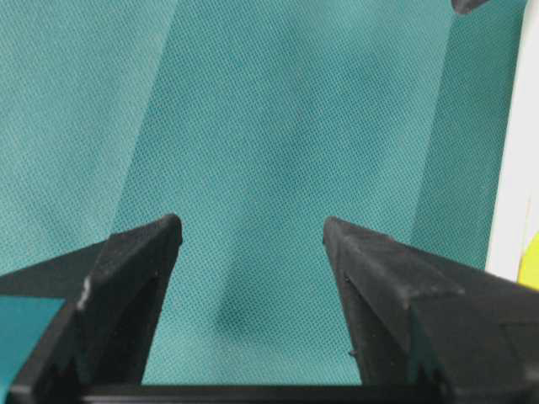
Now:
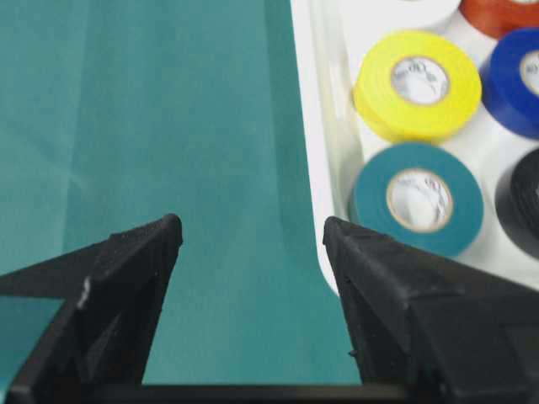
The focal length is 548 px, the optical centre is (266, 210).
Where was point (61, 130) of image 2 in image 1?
[94, 214]
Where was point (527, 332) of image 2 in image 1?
on the gripper
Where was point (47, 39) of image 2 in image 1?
[103, 37]
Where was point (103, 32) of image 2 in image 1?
[195, 50]
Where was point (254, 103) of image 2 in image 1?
hidden
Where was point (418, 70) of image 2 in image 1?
out of view
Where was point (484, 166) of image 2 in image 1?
out of view
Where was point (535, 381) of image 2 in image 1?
on the gripper
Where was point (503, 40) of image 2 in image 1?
out of view
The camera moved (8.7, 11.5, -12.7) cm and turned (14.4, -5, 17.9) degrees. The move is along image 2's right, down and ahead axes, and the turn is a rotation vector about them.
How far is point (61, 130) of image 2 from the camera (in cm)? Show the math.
Same point in image 1: (94, 214)
Lens distortion: small
Corrected for the turn = (94, 214) rotated by (-14.4, 5, -17.9) degrees = (170, 399)
Disparity in y = 399 - 130 = 269 px
Pixels from centre = 399 - 210 = 189 px
Depth = (focal length * move down - pixels from centre * move ahead) / disparity = (548 * 11.5 - 189 * (-12.7)) / 269 = (6302 - (-2400.3)) / 269 = 8702.3 / 269 = 32.4 cm
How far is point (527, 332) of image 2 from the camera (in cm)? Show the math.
Same point in image 1: it moves with the camera, so can't triangulate
Depth ~ 8.0 cm
